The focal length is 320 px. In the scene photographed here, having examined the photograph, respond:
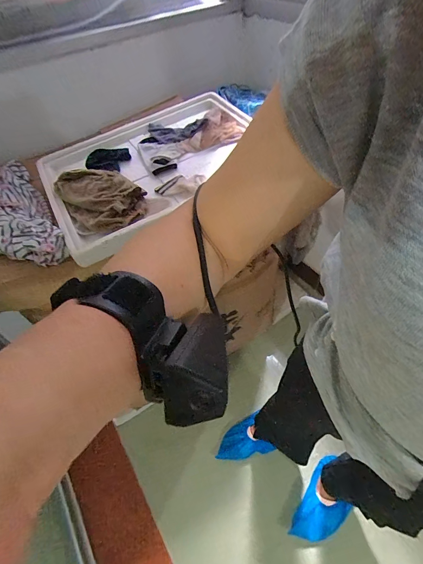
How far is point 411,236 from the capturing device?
161mm

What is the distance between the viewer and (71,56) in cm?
99.9

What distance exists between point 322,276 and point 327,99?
9.20 inches

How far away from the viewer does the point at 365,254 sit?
0.192m

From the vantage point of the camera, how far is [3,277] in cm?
68.9

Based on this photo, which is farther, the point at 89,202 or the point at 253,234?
the point at 89,202

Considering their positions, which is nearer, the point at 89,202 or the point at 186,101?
the point at 89,202

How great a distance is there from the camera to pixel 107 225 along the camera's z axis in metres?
0.727

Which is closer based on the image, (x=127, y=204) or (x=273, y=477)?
(x=127, y=204)

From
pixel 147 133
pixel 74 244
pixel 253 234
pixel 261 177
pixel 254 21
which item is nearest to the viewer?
pixel 261 177

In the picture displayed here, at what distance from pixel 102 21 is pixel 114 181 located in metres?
0.665

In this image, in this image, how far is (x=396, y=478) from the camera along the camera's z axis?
12.45 inches

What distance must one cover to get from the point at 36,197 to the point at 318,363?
0.890 m

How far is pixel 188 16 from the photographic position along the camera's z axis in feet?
3.712

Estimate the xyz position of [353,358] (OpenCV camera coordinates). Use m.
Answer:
(0.129, 0.070, 0.286)

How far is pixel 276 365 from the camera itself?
134.7cm

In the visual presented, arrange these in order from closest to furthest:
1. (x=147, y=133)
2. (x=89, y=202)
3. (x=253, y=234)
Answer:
1. (x=253, y=234)
2. (x=89, y=202)
3. (x=147, y=133)

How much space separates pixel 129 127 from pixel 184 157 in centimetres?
26.6

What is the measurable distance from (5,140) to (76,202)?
2.642 ft

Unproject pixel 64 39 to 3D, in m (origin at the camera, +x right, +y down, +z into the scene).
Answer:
(-0.457, -0.756, 0.983)

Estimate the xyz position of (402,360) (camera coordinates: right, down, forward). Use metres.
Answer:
(0.117, 0.048, 0.193)

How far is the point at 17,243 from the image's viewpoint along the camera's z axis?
0.700 m

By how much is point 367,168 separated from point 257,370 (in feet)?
4.171
